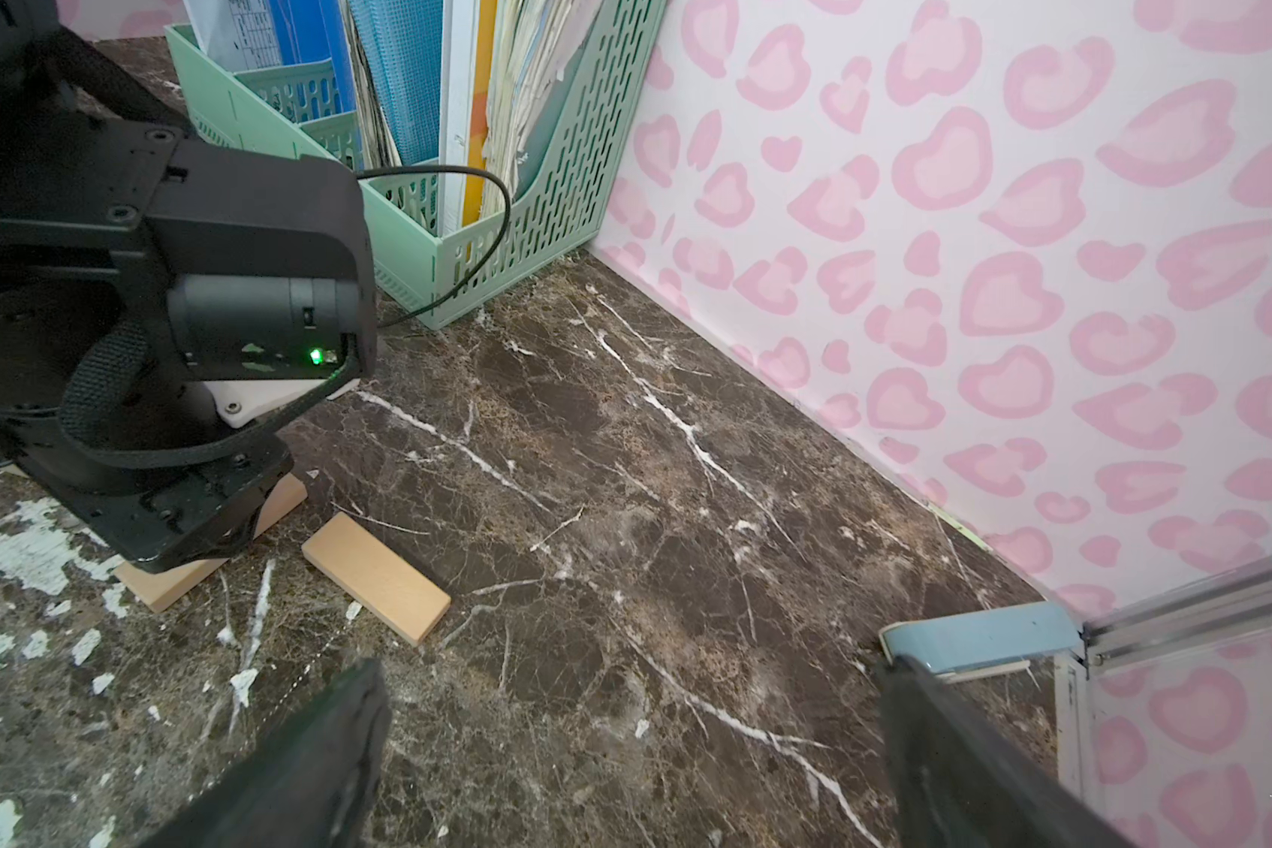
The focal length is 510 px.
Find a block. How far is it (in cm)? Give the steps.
Location: (345, 552)
Opposite edges: (319, 529), (435, 624)
Span in pixels = sqrt((435 - 319)**2 + (624 - 529)**2) = 150 px
Real span ~ 9.2 cm
Distance = focal length * real span / span in pixels = 510 * 9.2 / 150 = 31.3 cm
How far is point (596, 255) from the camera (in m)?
0.604
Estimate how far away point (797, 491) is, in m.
0.475
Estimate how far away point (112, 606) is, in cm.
26.9
